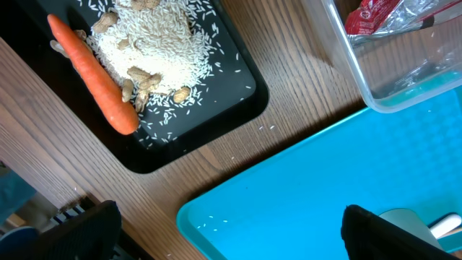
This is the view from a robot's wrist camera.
- the teal tray @ (379, 162) left/right from fingers (inches; use signs: + is left): -7.8
- left/right shift for the black tray @ (233, 103) (inches; positive means left): -0.1
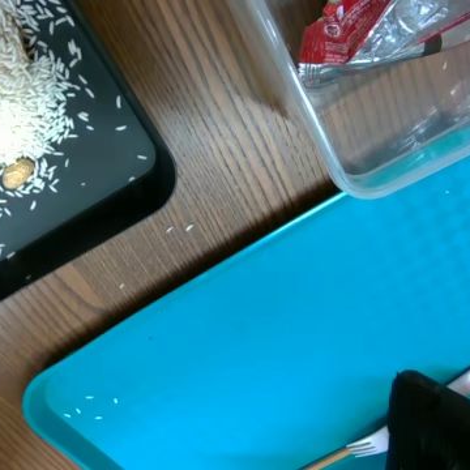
- the black tray @ (85, 213) left/right from fingers (inches; count left as positive): 2.7
- left/right shift for the teal tray @ (235, 379) (inches; positive means left): -1.6
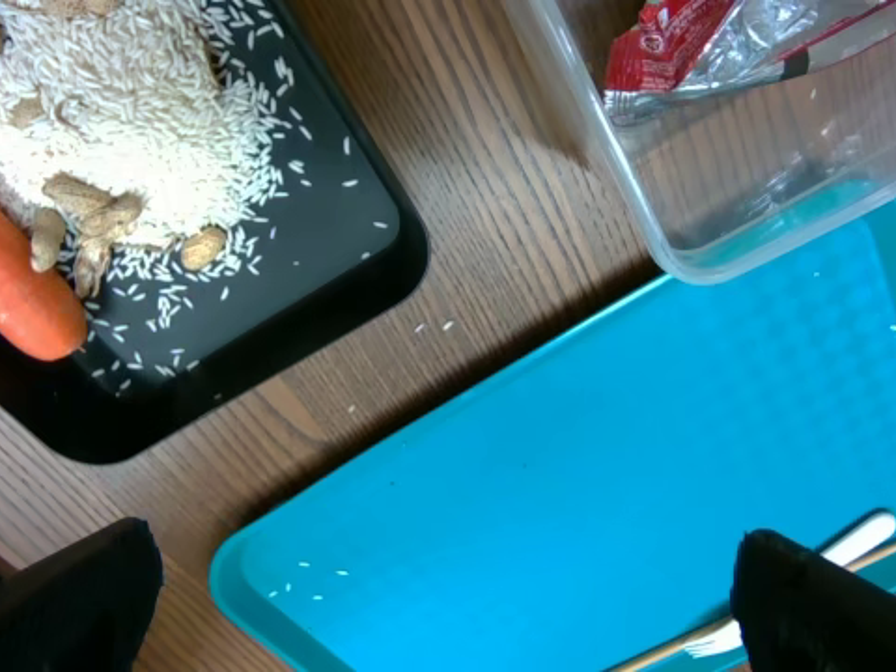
- the teal tray @ (514, 542) left/right from fingers (inches; count left as positive): -1.6
- left/right shift for the black tray @ (340, 267) (inches; positive means left): 1.9
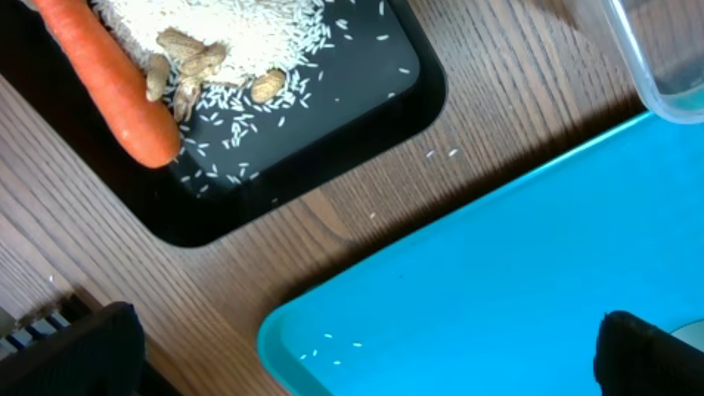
- the black tray @ (374, 104) left/right from fingers (inches; use signs: + is left): -0.1
- left/right shift for the teal tray @ (672, 225) (inches; positive means left): -7.8
